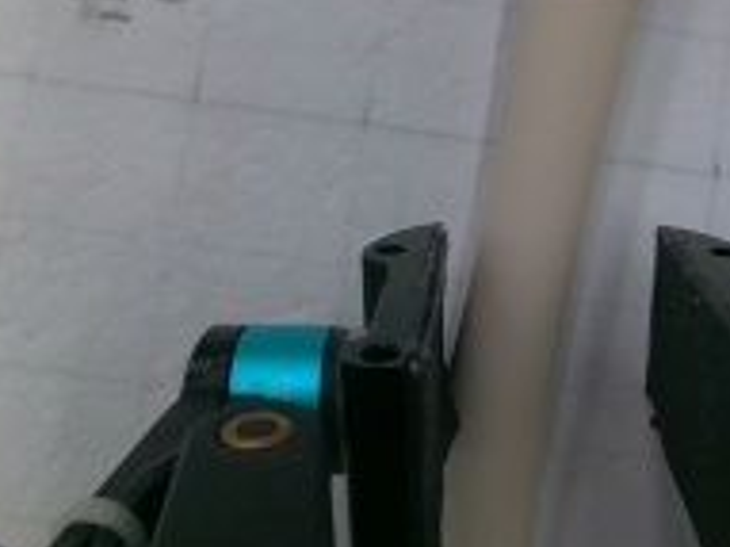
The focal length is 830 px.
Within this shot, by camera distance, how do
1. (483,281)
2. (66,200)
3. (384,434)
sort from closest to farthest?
(384,434)
(483,281)
(66,200)

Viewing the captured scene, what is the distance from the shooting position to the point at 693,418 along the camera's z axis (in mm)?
81

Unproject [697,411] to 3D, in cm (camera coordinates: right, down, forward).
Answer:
(3.3, 1.4, 8.0)

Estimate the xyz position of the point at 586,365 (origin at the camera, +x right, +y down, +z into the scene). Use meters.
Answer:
(0.029, 0.012, 0.107)

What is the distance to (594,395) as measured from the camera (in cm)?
10.7

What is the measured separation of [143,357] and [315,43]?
0.159 ft

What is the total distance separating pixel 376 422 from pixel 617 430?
5.2cm

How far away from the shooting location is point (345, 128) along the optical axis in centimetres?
11.5

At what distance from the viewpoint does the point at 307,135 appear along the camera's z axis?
0.378 ft

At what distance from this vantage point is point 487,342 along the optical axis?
9.3 cm

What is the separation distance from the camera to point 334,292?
11.3 cm

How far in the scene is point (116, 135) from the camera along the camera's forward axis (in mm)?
118

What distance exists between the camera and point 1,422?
117 millimetres

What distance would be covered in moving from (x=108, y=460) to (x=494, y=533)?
0.052m

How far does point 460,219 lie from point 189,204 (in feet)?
0.121

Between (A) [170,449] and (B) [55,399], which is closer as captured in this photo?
(A) [170,449]

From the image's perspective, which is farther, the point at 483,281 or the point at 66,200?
the point at 66,200
